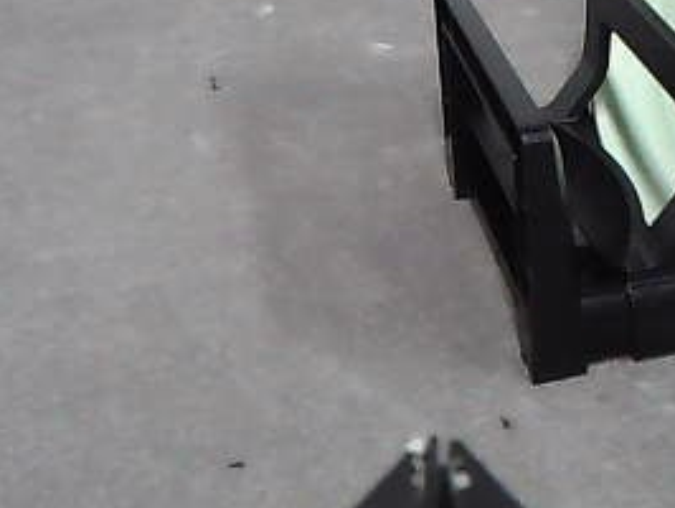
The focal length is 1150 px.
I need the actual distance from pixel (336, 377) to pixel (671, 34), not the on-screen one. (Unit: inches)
About 5.4 in
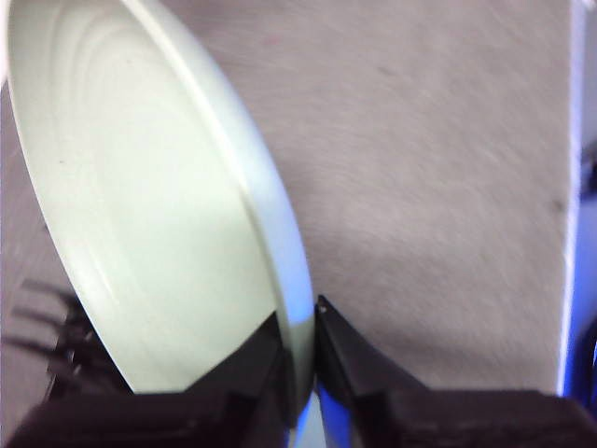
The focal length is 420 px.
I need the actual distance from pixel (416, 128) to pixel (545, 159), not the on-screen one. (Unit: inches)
About 3.4 in
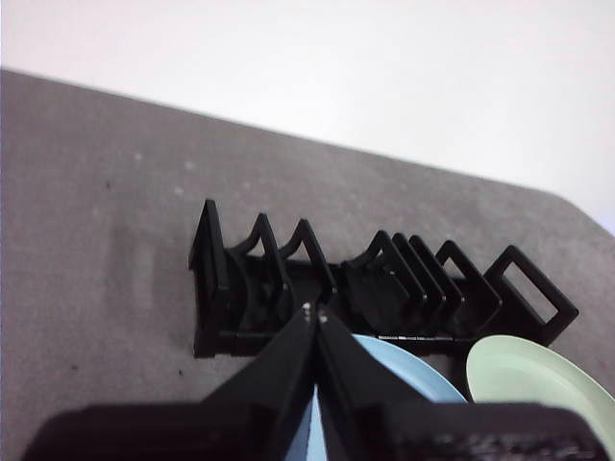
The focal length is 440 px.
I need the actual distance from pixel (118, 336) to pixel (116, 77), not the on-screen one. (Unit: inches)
About 19.2 in
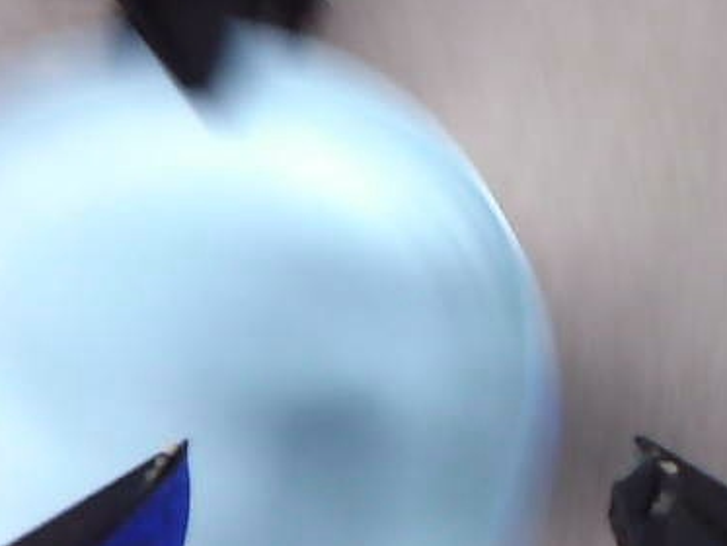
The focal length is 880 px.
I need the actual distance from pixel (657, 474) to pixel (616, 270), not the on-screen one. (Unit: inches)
About 8.6 in
